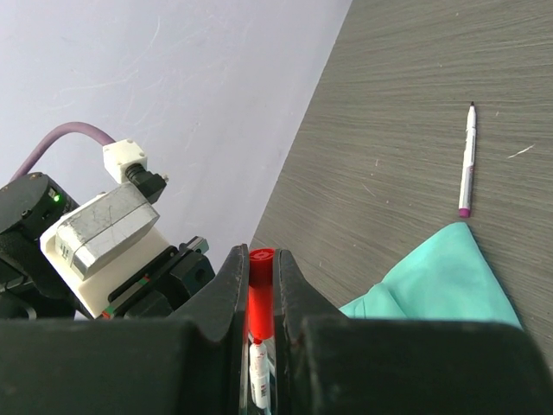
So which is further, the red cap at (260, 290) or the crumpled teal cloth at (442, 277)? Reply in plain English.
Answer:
The crumpled teal cloth is more distant.
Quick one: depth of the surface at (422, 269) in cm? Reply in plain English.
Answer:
Around 40.1cm.
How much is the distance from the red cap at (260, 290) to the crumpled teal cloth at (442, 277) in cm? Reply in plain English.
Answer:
About 30.3cm.
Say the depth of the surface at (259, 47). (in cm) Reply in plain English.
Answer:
It's about 71.2cm away.
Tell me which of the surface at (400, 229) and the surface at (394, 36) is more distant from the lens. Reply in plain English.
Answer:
The surface at (394, 36) is more distant.
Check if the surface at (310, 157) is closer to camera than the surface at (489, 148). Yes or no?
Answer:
no
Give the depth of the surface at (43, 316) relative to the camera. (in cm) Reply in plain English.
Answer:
About 26.7cm.
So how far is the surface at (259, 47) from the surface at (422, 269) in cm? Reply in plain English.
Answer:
51.8cm or so.
